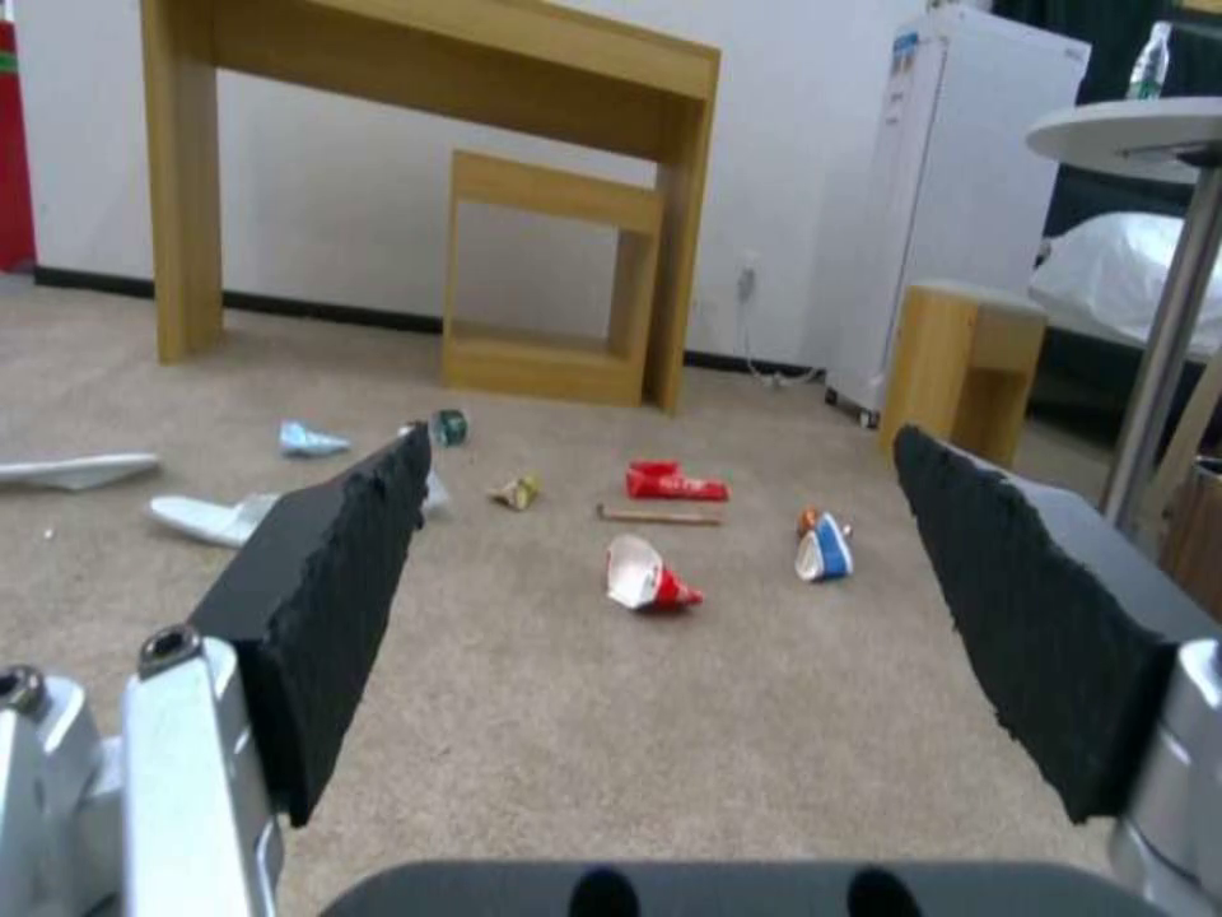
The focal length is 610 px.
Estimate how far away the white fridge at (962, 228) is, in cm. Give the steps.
Actual size: about 60.8 cm
Opposite edges: (864, 202), (1038, 248)
Apparent size = sqrt((1038 - 864)^2 + (248 - 202)^2) = 180 px
Distance from the camera = focal length * actual size / apparent size = 610 * 60.8 / 180 = 206.0 cm
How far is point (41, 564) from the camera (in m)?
0.783
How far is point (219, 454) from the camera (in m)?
1.138
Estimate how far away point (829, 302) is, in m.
2.644
